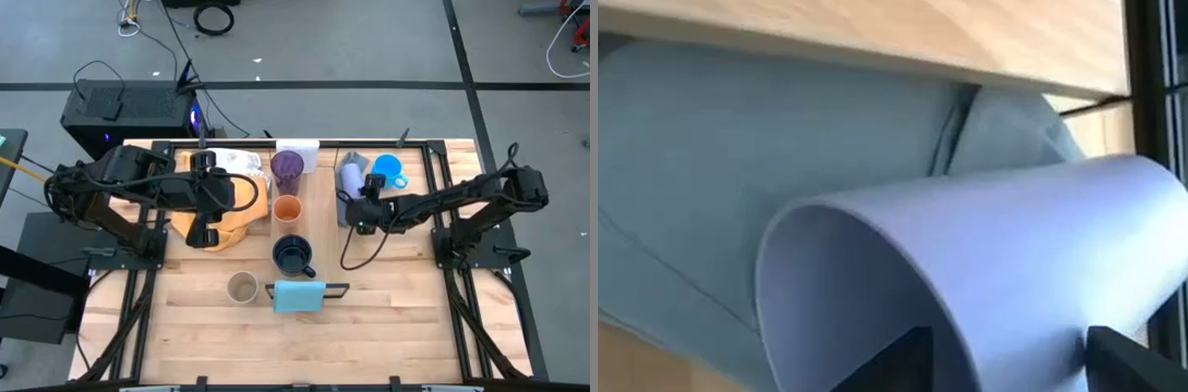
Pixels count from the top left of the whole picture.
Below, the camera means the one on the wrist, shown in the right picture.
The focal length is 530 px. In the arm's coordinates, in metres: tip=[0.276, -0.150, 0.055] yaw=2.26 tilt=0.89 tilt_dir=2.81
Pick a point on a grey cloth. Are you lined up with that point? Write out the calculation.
Grey cloth: at (653, 288)
Where the gripper would land if lowered vertically: (1020, 347)
Gap right in the picture ≈ -0.051 m
Gap up in the picture ≈ 0.012 m
Picture right, in the arm's axes = (cos(yaw), sin(yaw)) = (cos(2.26), sin(2.26)) = (-0.636, 0.772)
Picture up, in the arm's axes = (-sin(yaw), cos(yaw)) = (-0.772, -0.636)
Move = gap right * picture right + gap up * picture up = -0.051 * (-0.636, 0.772) + 0.012 * (-0.772, -0.636) = (0.023, -0.047) m
New position = tip + move = (0.276, -0.150) + (0.023, -0.047) = (0.299, -0.197) m
Distance to move = sqrt(0.023^2 + (-0.047)^2) = 0.052 m
Lined up (within 0.02 m)? 0.052 >= 0.02, so no
